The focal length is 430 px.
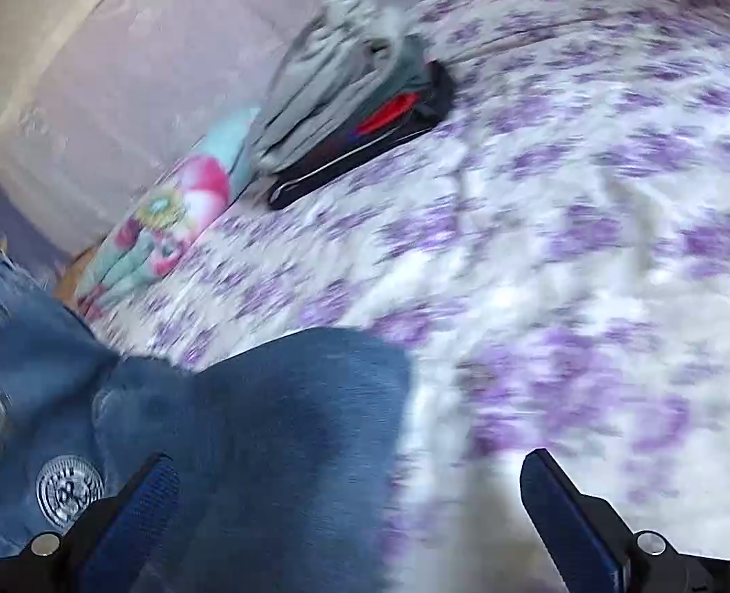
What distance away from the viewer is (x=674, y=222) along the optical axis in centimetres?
15.7

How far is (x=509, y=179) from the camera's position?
0.891ft

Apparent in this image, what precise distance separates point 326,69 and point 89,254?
90.6 cm

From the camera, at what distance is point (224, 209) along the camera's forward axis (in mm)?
680

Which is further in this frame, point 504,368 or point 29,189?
point 29,189

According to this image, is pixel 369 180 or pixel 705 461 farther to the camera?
pixel 369 180

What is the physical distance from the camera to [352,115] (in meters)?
0.45

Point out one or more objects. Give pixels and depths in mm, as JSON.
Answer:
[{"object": "flowered bed cover", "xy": [658, 251], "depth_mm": 152}]

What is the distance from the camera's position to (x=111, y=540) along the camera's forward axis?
0.209 ft

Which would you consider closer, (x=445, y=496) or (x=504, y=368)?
(x=445, y=496)

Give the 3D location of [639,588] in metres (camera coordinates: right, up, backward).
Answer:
(0.050, -0.050, -0.050)

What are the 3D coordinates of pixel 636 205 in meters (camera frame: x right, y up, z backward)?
(0.137, 0.049, -0.180)

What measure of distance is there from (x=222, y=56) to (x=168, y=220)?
44.8 cm

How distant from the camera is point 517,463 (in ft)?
0.42

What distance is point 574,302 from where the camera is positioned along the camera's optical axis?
16.4 cm

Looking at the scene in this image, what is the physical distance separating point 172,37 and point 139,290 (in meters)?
0.57

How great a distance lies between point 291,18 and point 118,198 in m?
0.69

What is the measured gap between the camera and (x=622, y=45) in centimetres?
35.2
